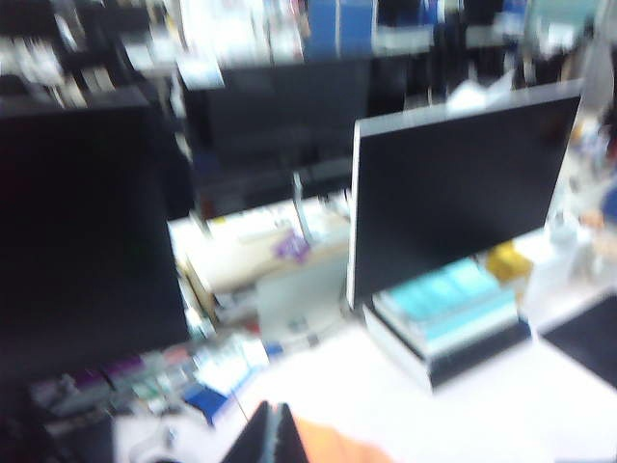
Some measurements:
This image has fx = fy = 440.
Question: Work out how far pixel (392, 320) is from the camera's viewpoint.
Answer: 92.3 cm.

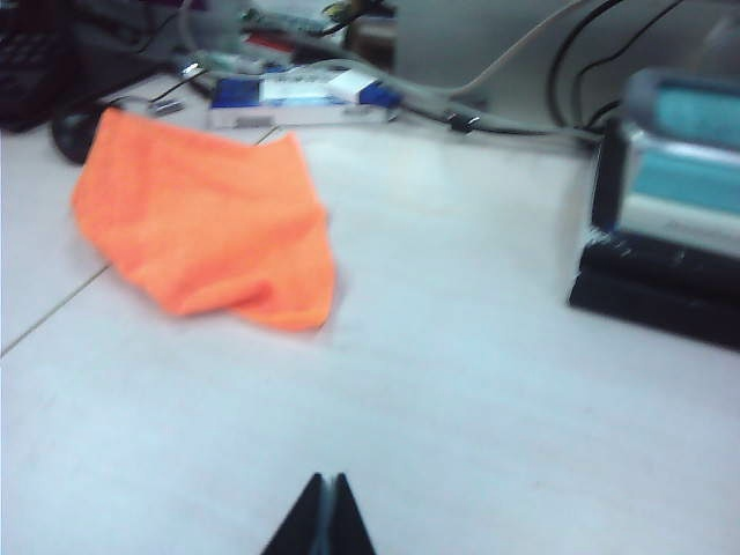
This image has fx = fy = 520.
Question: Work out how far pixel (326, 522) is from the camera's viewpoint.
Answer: 24.7 cm.

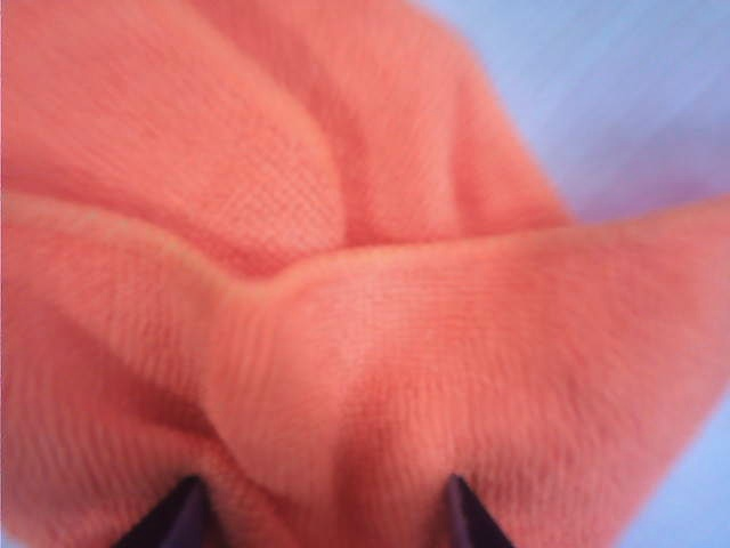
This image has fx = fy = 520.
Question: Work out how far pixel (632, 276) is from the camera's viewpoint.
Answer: 11.5 cm.

